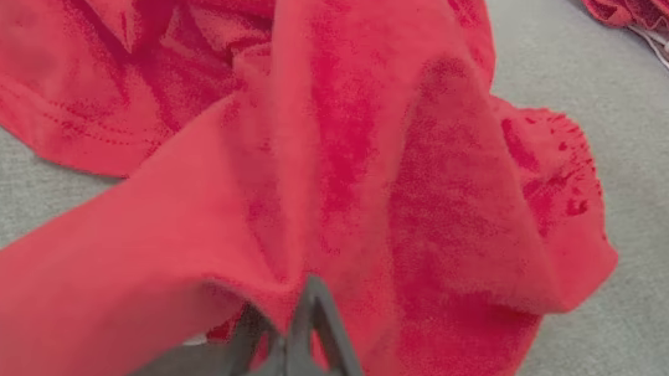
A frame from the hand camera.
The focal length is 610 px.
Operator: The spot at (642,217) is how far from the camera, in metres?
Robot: Roughly 0.280 m
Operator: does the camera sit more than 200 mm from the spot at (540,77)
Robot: Yes
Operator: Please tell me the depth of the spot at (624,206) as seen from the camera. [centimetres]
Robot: Roughly 28.2 cm
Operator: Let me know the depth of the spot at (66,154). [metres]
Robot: Roughly 0.191 m
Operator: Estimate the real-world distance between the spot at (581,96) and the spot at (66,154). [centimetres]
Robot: Roughly 27.0 cm
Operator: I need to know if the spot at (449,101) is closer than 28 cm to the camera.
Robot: Yes
